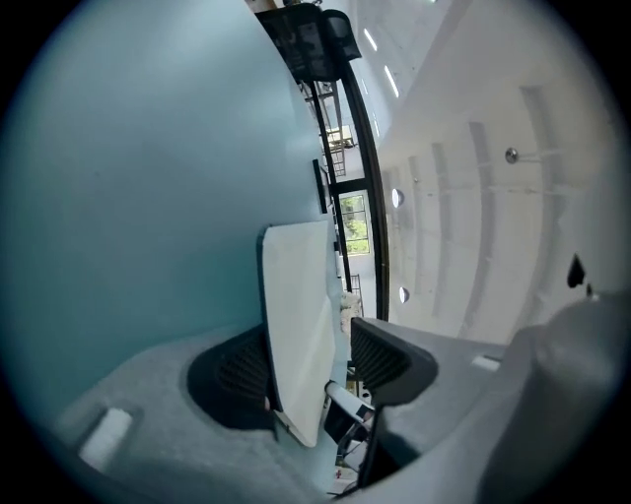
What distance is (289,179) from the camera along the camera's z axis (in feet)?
0.70

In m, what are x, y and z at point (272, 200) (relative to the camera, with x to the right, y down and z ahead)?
(-0.046, -0.051, 0.155)

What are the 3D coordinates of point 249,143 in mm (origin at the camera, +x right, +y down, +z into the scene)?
(-60, -95, 114)

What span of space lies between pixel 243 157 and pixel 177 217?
7.9 cm

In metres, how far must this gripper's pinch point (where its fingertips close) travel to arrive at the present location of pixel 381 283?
0.81

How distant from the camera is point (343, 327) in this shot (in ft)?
1.77

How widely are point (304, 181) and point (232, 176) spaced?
0.744 ft

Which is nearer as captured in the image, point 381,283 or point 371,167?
point 371,167

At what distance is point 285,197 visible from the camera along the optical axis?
19.3cm

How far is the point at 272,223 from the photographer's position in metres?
0.15

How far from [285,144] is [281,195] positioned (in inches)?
3.90

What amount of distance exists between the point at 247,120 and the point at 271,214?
0.10 m

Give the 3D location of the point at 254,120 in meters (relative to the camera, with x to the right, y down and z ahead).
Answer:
(-0.062, -0.130, 0.119)

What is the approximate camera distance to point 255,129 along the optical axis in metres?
0.12

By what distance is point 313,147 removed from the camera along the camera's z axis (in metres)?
0.45

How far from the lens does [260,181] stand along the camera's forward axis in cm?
13.2

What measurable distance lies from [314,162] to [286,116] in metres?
0.20

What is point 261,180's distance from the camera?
5.29 inches

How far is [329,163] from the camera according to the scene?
0.72 metres

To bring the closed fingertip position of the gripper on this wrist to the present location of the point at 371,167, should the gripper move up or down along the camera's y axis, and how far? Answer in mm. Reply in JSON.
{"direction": "up", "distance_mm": 443}

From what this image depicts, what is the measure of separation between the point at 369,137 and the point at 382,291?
2.791 feet
